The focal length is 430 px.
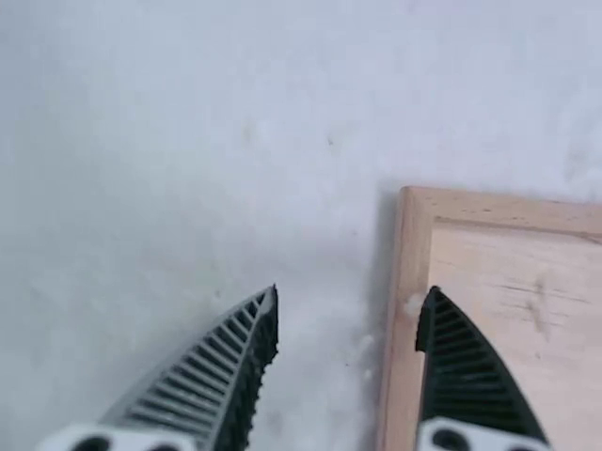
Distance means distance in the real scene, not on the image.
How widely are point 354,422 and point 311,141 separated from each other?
0.091 m

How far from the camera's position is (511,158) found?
0.142m

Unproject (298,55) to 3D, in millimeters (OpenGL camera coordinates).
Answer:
(2, 53, -138)

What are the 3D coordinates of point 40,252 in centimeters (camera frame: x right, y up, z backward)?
(-7.7, -1.0, -13.3)

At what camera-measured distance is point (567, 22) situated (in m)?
0.143

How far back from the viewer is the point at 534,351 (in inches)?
5.51

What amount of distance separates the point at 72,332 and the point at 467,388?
0.113m

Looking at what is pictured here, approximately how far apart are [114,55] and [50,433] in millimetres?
119

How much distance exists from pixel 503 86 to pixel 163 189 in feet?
0.380

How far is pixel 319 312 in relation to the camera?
0.449 feet

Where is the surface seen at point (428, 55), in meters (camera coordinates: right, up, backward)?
(0.045, 0.054, -0.140)

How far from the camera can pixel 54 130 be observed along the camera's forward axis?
0.134m

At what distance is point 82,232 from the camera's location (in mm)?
133

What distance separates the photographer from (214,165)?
13.6 centimetres

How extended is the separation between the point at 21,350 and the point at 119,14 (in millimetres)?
109

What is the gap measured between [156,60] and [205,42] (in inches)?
0.65

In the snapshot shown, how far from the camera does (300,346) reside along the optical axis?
0.136 m

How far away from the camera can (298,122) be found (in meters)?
0.138
